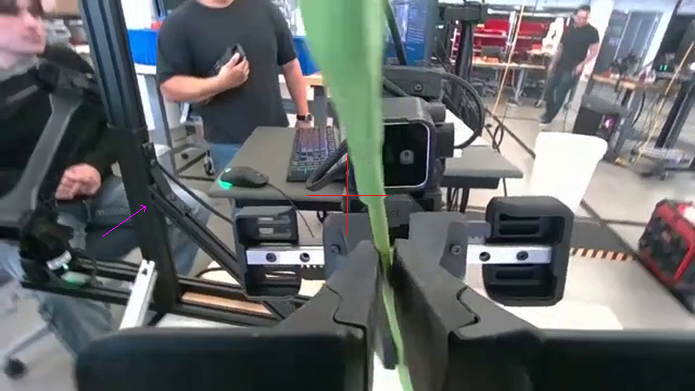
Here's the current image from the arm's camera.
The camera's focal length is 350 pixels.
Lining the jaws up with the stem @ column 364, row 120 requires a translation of 0.8 centimeters to the left and 4.5 centimeters up.
